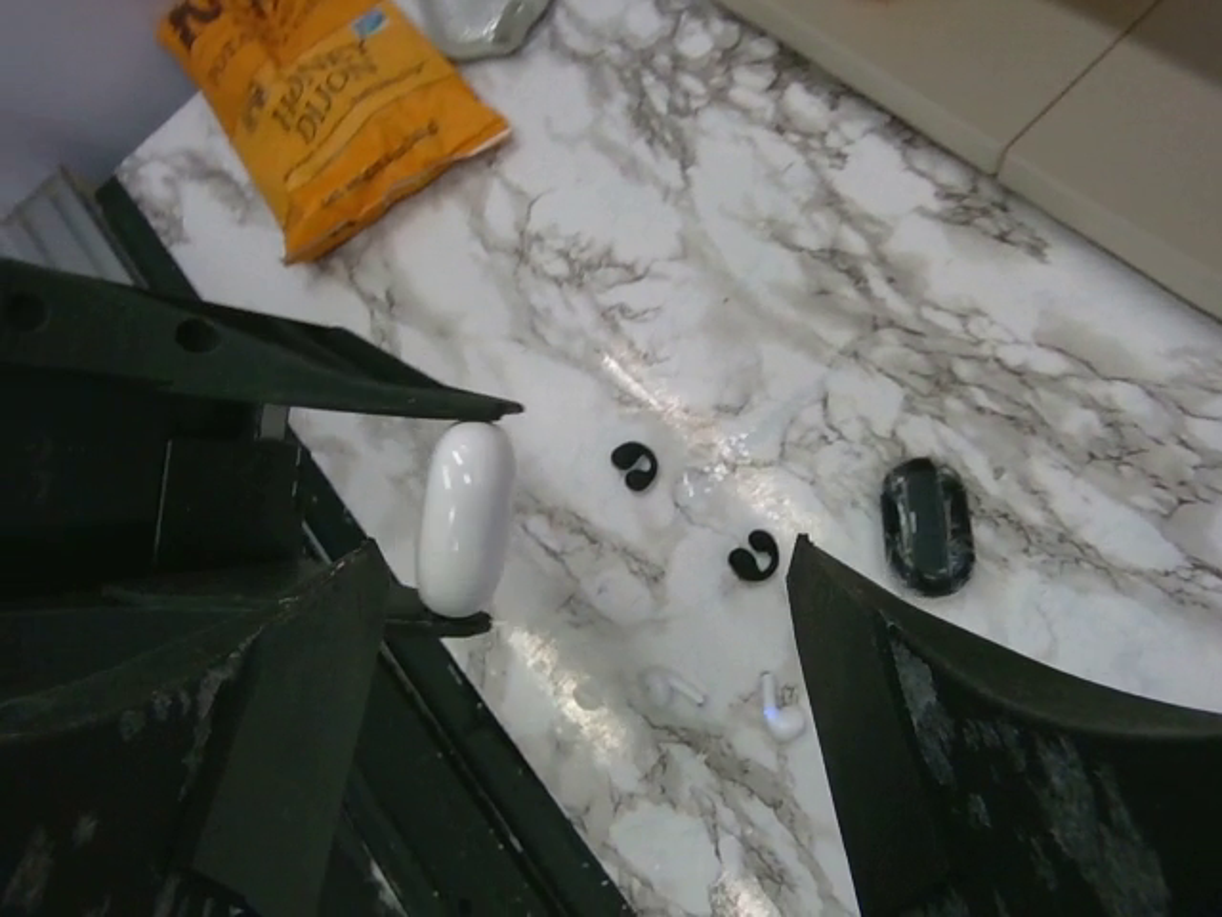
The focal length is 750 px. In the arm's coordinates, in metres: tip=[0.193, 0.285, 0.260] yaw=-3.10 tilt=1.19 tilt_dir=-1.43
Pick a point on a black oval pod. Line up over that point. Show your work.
Black oval pod: at (930, 522)
Spot straight below the gripper: (719, 644)
Gap right in the picture ≈ 0.104 m
Gap up in the picture ≈ 0.051 m
Picture right, in the arm's axes = (cos(yaw), sin(yaw)) = (cos(-3.10), sin(-3.10)) = (-0.999, -0.042)
Picture up, in the arm's axes = (-sin(yaw), cos(yaw)) = (0.042, -0.999)
Move = gap right × picture right + gap up × picture up = 0.104 × (-0.999, -0.042) + 0.051 × (0.042, -0.999) = (-0.102, -0.055) m
Goal = tip + move = (0.193, 0.285) + (-0.102, -0.055) = (0.091, 0.230) m
Distance to move = √((-0.102)² + (-0.055)²) = 0.116 m
Lined up before moving (within 0.02 m)? 0.116 ≥ 0.02, so no
